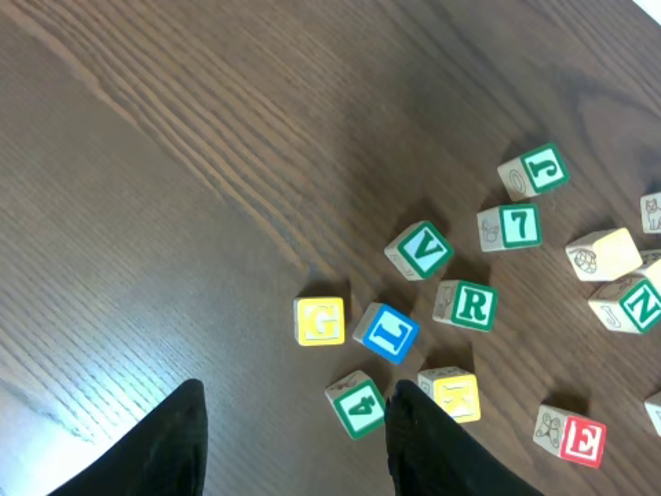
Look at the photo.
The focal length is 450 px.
Let me know the depth of the surface at x=36, y=104.
=> 299 millimeters
Say which is more distant from the camera: the surface at x=258, y=378 or the surface at x=540, y=200.
=> The surface at x=540, y=200
What's nearer the camera in this picture, the surface at x=83, y=387 or the surface at x=613, y=57?
=> The surface at x=83, y=387
